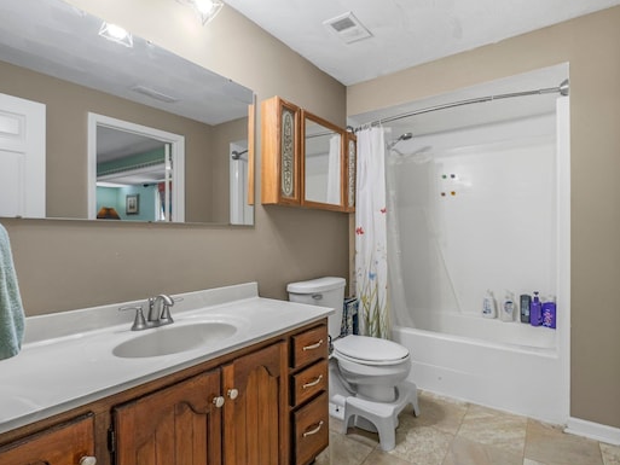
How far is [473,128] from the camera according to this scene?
283 centimetres

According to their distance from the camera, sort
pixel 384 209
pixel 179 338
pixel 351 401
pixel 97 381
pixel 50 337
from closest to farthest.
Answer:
1. pixel 97 381
2. pixel 50 337
3. pixel 179 338
4. pixel 351 401
5. pixel 384 209

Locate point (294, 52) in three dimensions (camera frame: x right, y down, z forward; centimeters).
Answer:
(-9, -115, 218)

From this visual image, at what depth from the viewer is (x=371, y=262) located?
2463mm

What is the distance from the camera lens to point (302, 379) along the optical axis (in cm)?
144

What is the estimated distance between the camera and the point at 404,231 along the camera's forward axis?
3.24 metres

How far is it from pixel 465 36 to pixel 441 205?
4.74 ft

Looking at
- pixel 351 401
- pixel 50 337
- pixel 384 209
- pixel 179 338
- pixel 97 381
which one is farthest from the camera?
pixel 384 209

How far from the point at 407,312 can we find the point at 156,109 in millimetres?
2633

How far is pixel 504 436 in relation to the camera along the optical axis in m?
1.73

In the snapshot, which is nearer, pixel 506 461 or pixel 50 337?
pixel 50 337

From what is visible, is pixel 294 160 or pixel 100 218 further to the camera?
pixel 294 160

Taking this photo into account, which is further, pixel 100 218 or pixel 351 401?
pixel 351 401

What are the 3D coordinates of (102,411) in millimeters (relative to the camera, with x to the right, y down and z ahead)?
(-514, 447, 879)

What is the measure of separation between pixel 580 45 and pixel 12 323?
262 cm

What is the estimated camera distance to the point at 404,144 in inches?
126

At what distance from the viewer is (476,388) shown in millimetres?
2077

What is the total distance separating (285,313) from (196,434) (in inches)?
22.9

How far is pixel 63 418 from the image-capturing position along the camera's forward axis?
0.82 m

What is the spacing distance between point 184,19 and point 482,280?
2790 millimetres

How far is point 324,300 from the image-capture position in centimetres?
212

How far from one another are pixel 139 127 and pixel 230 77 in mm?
573

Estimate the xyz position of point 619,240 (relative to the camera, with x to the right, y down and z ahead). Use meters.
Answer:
(1.60, 0.04, 1.60)
